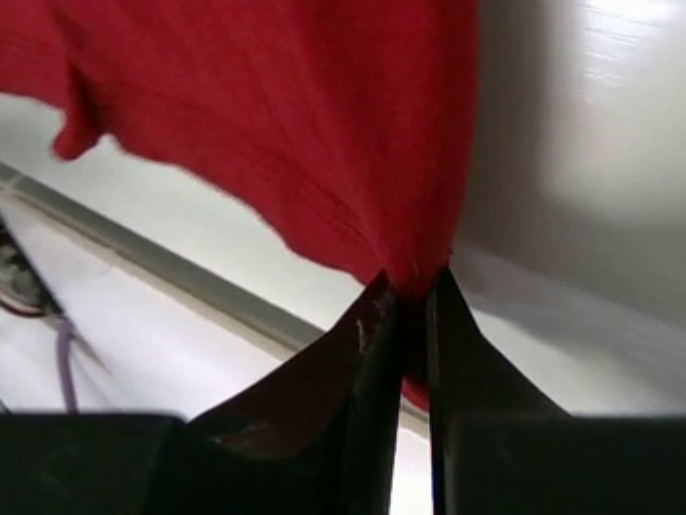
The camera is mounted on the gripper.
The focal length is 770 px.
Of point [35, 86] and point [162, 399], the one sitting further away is point [162, 399].
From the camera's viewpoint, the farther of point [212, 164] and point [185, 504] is point [212, 164].
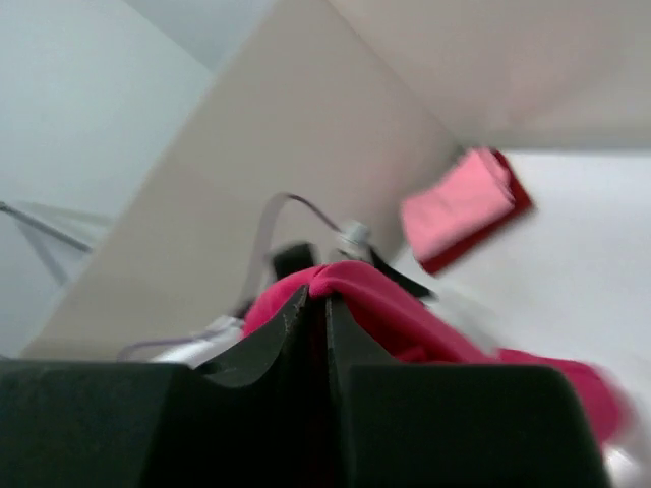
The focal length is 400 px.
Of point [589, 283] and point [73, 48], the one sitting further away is point [73, 48].
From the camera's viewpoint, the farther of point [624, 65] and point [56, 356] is point [56, 356].
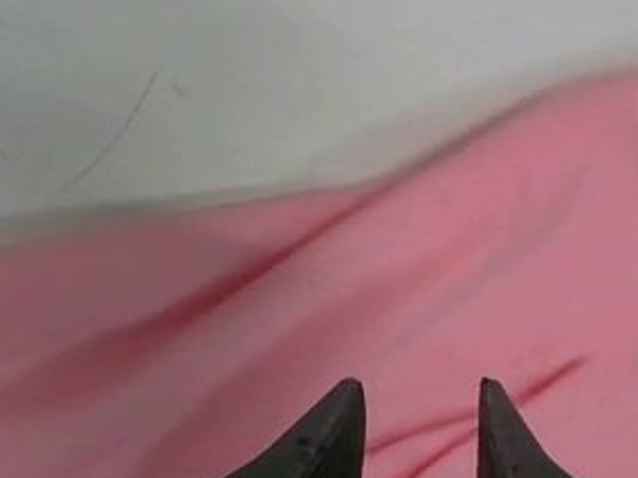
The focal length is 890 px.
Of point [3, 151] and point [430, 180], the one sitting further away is point [430, 180].
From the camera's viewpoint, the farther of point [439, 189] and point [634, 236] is point [634, 236].
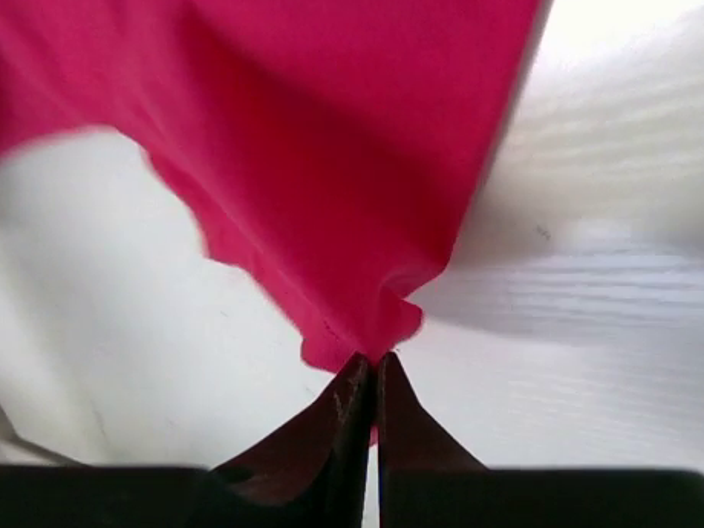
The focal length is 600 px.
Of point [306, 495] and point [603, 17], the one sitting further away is point [603, 17].
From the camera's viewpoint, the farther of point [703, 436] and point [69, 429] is point [69, 429].
